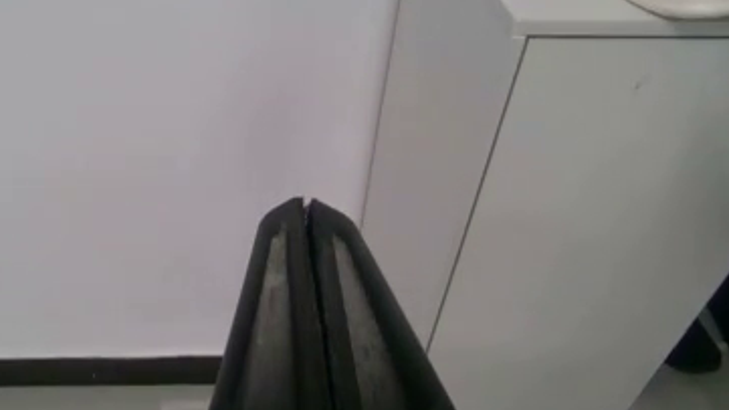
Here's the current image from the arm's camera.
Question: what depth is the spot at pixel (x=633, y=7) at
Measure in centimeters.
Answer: 38.1 centimeters

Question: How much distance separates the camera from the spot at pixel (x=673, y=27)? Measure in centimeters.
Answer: 37.7 centimeters

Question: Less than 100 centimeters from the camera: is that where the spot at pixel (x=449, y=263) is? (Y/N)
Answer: Y

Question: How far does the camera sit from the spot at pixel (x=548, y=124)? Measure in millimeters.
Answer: 400 millimeters

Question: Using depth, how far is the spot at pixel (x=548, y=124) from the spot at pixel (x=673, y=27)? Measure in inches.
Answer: 3.0 inches

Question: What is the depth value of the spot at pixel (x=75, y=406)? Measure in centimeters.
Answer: 79.6 centimeters

